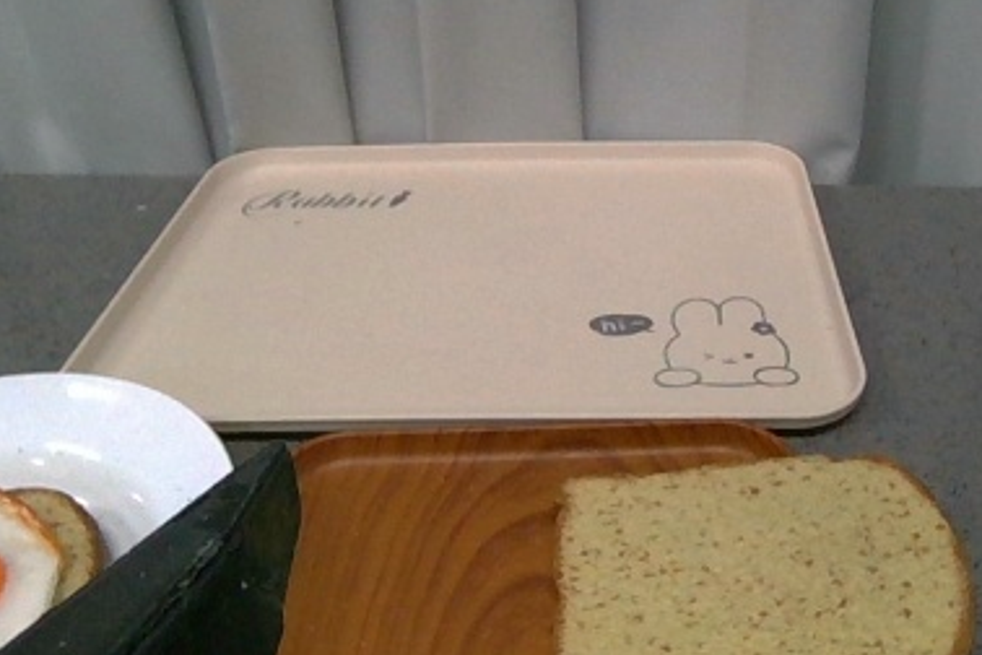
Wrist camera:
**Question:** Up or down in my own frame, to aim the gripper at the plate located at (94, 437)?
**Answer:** The gripper should go down.

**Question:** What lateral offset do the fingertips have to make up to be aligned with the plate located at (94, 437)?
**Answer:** 23.0 cm left or so.

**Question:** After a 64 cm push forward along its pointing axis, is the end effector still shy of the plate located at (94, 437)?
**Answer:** no

